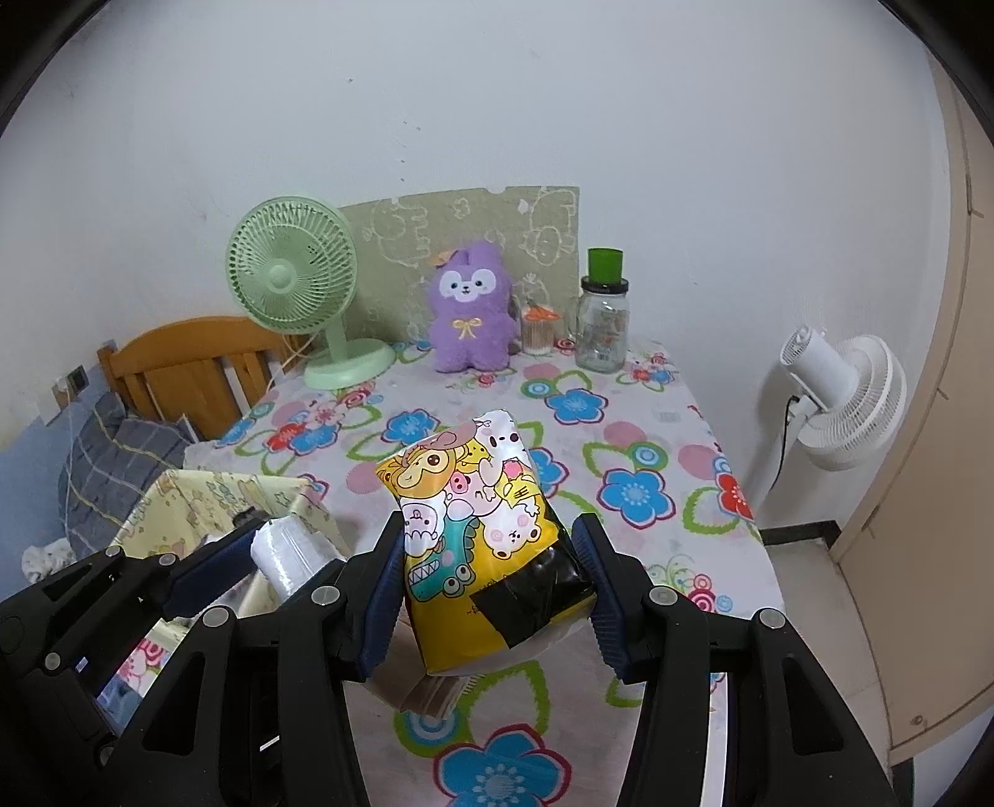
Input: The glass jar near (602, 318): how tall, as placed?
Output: 13.6 cm
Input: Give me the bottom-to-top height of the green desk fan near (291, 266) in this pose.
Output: 30.3 cm
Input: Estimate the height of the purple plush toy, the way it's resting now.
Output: 16.4 cm
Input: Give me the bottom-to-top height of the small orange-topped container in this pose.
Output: 8.2 cm
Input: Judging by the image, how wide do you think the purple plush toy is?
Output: 12.5 cm
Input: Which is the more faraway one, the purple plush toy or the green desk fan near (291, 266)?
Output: the purple plush toy
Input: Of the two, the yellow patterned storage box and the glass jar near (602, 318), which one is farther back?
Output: the glass jar
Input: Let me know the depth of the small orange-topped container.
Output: 60.8 cm
